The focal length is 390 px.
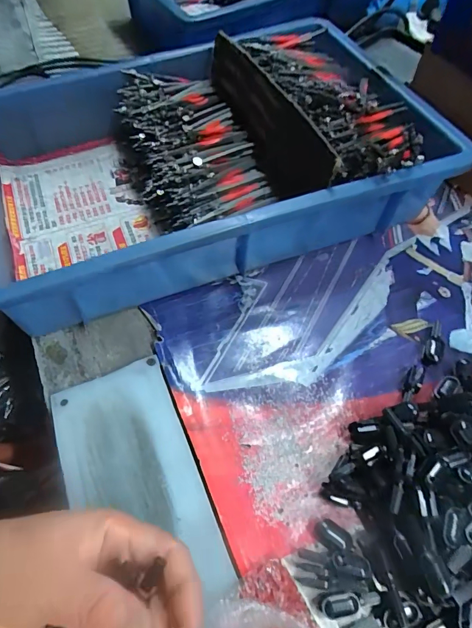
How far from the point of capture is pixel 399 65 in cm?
62.7

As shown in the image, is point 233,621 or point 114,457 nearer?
point 233,621

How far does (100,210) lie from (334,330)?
28.0 cm

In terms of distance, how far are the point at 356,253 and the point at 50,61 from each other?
58.0 centimetres

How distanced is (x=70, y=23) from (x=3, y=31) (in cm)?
11.7

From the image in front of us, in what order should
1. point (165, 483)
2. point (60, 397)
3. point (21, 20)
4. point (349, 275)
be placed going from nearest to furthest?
point (165, 483) < point (60, 397) < point (349, 275) < point (21, 20)

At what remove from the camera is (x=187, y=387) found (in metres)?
0.32

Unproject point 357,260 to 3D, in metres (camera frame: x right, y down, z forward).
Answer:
(0.116, -0.050, 0.405)

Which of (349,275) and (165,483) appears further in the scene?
(349,275)

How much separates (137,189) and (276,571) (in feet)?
1.29

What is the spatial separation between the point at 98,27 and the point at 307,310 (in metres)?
0.67

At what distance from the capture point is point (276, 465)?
286 millimetres

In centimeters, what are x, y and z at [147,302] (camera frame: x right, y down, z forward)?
(-8.3, -0.9, 36.1)

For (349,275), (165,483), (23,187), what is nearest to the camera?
(165,483)

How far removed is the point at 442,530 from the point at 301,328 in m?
0.18

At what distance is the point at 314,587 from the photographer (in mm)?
240

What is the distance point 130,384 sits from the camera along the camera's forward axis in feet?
1.03

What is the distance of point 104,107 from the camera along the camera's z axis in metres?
0.47

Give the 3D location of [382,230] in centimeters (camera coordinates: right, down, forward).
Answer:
(14.0, -7.9, 41.0)

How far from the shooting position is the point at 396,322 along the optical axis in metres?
0.37

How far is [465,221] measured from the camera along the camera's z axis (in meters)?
0.43

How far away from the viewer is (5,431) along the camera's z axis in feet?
1.51

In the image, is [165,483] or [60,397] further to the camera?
[60,397]
